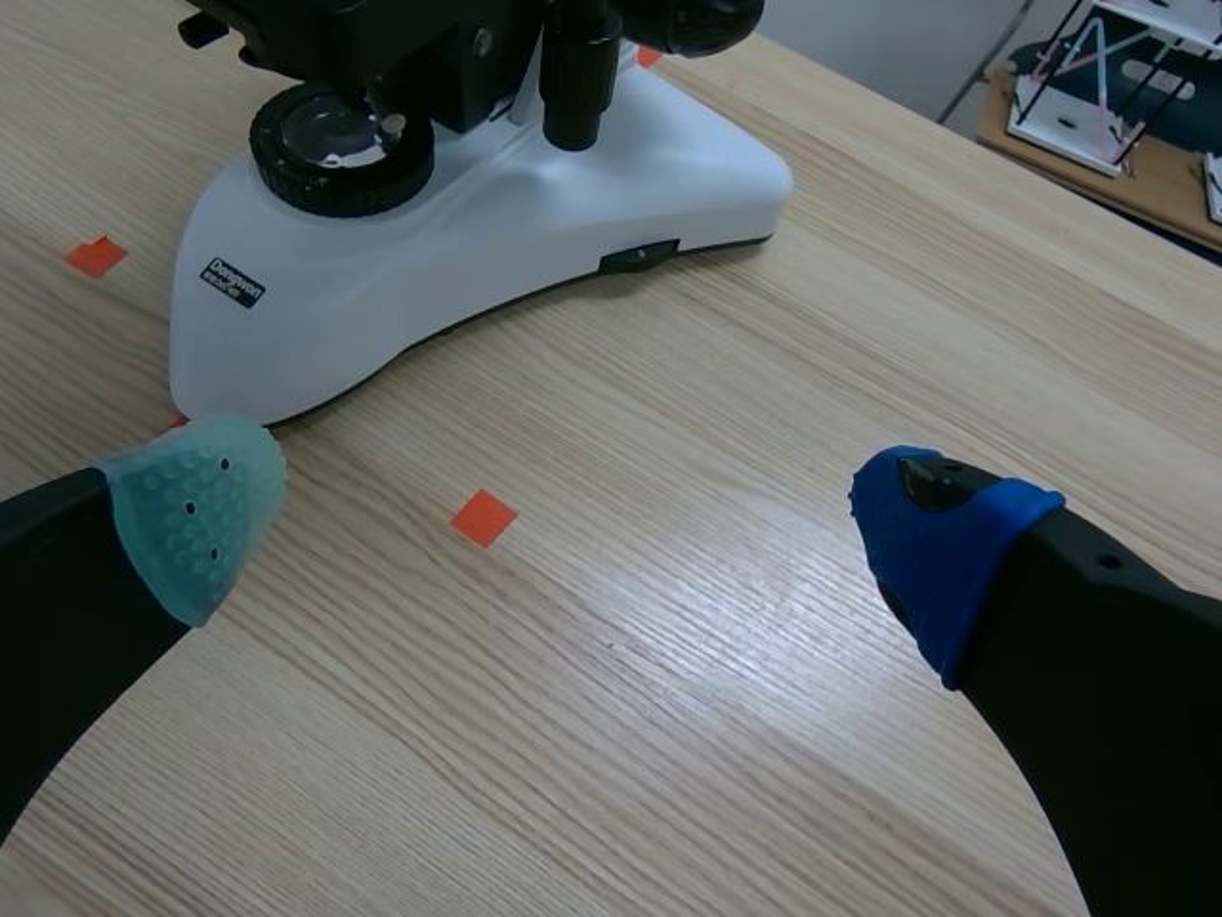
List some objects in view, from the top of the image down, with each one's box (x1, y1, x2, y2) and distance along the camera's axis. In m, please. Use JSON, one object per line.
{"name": "white microscope", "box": [170, 0, 792, 424], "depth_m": 0.275}
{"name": "white metal stand", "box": [1008, 0, 1222, 178], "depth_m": 0.962}
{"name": "orange tape square", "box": [65, 235, 128, 279], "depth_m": 0.327}
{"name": "orange tape square", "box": [453, 489, 517, 548], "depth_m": 0.297}

